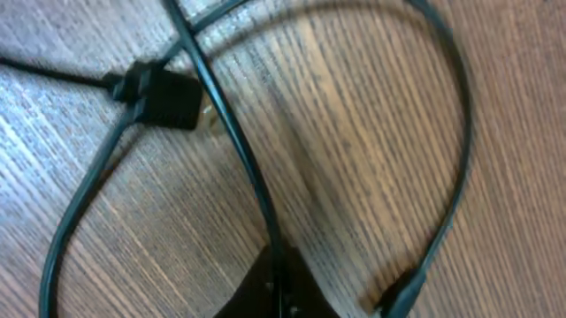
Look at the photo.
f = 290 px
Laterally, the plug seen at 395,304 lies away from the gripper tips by 1.7 inches right.
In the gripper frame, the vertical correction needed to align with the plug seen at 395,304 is 0.9 inches down.
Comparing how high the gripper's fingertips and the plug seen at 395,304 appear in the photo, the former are higher.
